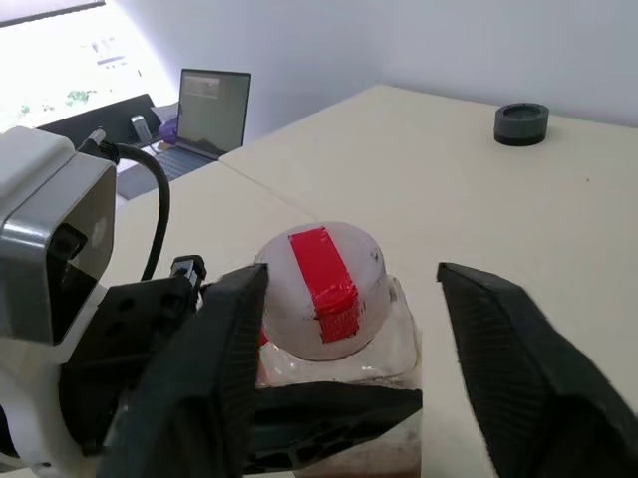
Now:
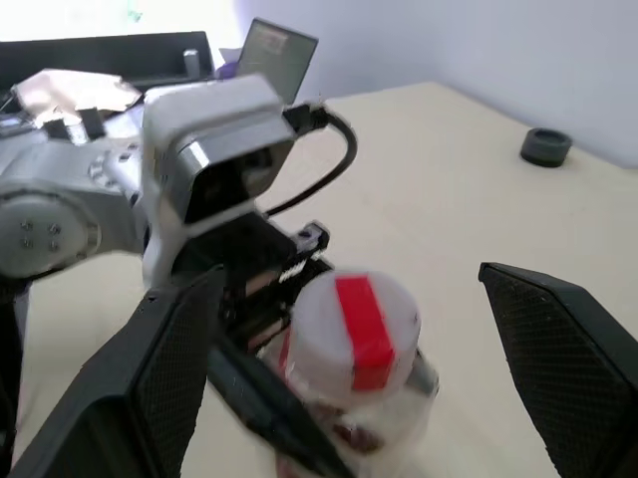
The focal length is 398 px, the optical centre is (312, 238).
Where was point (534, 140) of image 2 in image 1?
[505, 119]
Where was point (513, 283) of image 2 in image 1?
on the gripper
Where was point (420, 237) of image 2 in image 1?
[413, 266]
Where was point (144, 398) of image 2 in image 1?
on the gripper
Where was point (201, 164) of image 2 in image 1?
moved
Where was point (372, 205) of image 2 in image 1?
hidden
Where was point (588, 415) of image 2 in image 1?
on the gripper
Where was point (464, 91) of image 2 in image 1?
[414, 86]
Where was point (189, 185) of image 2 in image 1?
moved
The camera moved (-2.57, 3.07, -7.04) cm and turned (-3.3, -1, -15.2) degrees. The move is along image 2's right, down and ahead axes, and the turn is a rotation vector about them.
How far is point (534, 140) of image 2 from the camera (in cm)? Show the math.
Same point in image 1: (505, 119)
Lens distortion: small
Without the rotation = (505, 119) rotated by (3.3, 1, 15.2) degrees = (545, 150)
Shift in x = 545 - 534 = 11 px
Pixels from centre = 545 - 312 = 233 px
Depth = (focal length * move right - pixels from centre * move ahead) / shift = (398 * (-2.57) - 233 * (-7.04)) / 11 = (-1022.86 - (-1640.32)) / 11 = 617.46 / 11 = 56.1 cm
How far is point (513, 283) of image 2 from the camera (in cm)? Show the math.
Same point in image 1: it moves with the camera, so can't triangulate
Depth by eye ~ 9.0 cm
